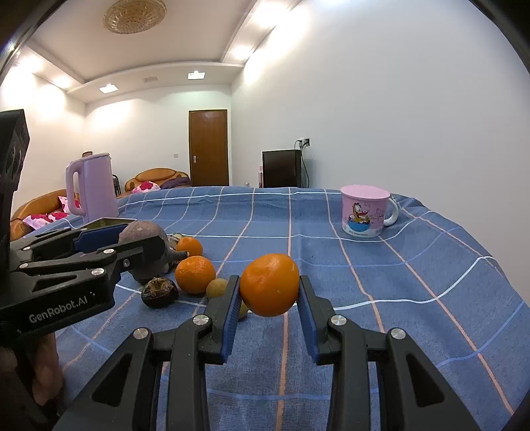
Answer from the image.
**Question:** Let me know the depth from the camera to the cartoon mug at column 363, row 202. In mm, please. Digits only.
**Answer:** 331

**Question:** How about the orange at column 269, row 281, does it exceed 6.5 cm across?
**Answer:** No.

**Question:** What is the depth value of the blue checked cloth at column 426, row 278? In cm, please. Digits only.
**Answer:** 19.6

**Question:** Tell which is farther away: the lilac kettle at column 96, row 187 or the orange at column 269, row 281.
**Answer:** lilac kettle

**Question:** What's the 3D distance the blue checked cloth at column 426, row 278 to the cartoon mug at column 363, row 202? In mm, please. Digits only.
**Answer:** 177

